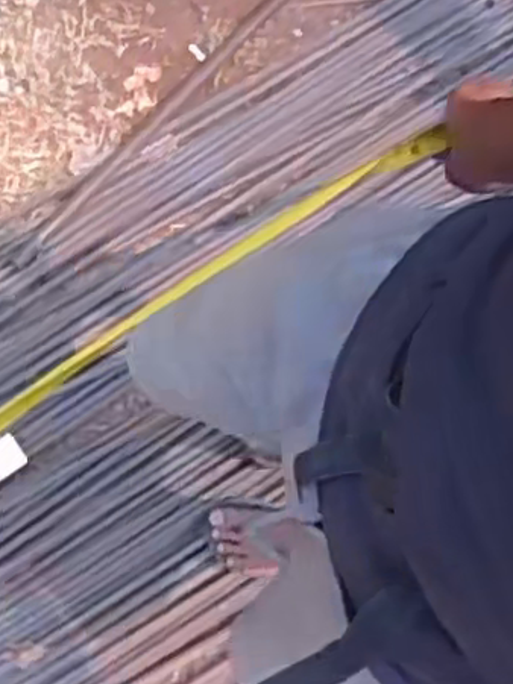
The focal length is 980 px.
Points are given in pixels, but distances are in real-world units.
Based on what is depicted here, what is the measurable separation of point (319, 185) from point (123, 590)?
76.3 centimetres

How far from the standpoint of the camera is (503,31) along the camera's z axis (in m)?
1.85

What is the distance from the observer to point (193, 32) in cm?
180.0

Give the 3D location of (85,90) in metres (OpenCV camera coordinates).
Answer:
(-0.310, -0.455, 1.756)

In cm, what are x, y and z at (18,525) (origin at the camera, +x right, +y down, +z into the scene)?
(-37.7, 29.2, 151.2)

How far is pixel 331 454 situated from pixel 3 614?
104.4cm

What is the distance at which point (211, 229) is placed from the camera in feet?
5.55

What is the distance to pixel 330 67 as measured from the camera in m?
1.79

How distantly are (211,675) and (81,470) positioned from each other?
0.38 m

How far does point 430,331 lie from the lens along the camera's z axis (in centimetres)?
49.6

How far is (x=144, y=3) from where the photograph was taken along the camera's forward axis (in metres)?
1.81

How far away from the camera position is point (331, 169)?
5.750ft

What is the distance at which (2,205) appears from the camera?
1.70 meters

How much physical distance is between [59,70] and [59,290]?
43.7 centimetres

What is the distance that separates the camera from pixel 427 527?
462mm

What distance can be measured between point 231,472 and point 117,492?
185 mm

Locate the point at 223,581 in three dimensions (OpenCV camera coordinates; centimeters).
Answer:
(-5.3, 37.8, 153.6)

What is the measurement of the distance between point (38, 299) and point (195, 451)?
1.186 ft

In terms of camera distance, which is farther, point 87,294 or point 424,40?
point 424,40
